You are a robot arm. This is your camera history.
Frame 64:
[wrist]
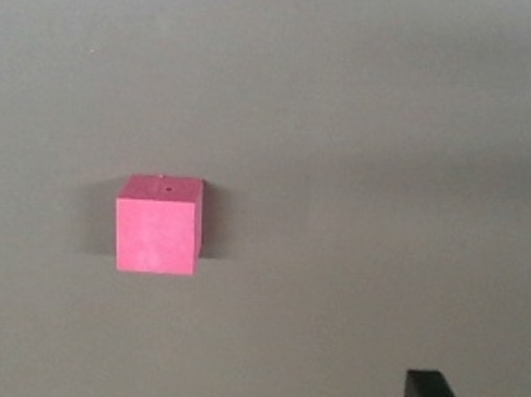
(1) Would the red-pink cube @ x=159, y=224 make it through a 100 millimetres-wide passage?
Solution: Yep
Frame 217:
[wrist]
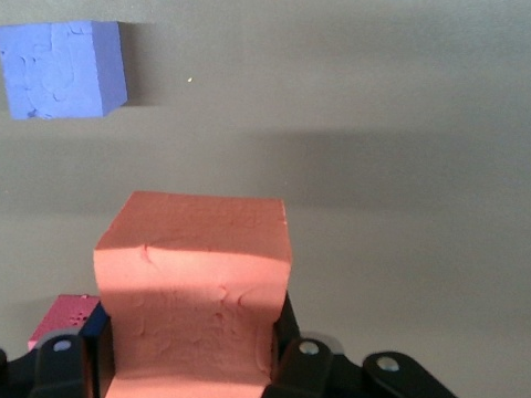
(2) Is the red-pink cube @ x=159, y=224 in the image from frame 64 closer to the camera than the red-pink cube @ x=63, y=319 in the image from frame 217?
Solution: Nope
